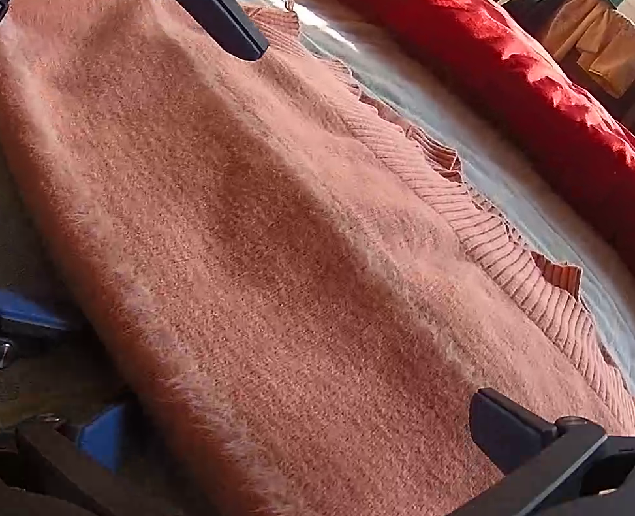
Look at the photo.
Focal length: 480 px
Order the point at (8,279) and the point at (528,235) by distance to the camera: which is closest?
Pretty sure it's the point at (8,279).
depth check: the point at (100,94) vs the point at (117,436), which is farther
The point at (100,94), by depth.
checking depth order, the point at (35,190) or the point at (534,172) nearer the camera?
It's the point at (35,190).
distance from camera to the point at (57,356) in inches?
It's about 5.0 in away.
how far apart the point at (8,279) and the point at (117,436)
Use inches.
Somewhere around 2.6 in.
